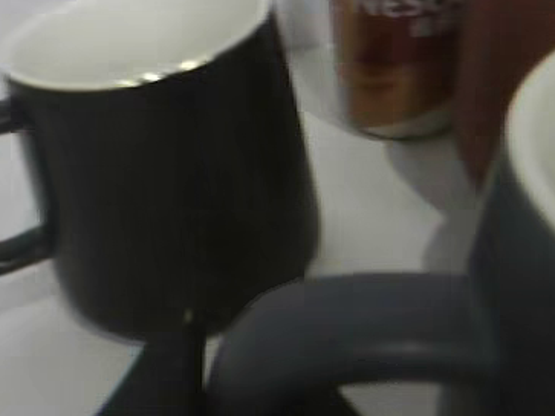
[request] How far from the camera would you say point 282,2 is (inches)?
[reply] 14.4
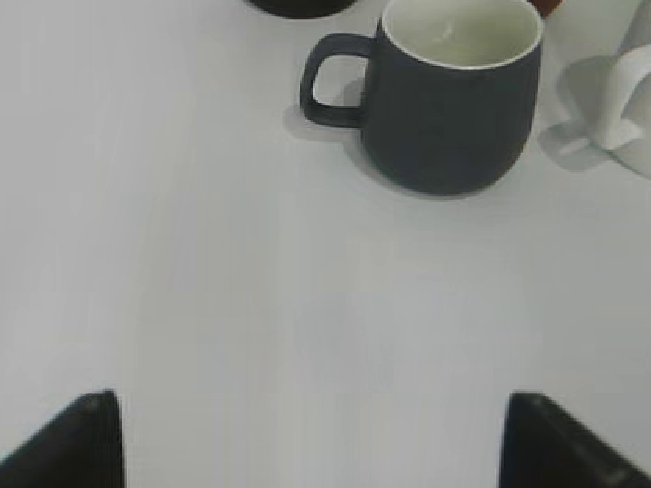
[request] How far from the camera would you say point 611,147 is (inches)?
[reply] 16.3
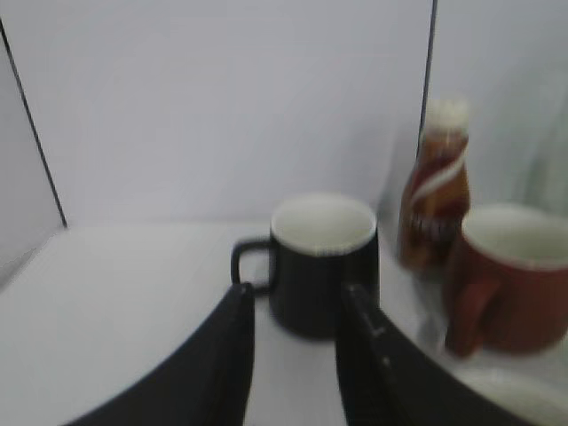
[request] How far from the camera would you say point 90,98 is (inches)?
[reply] 17.0
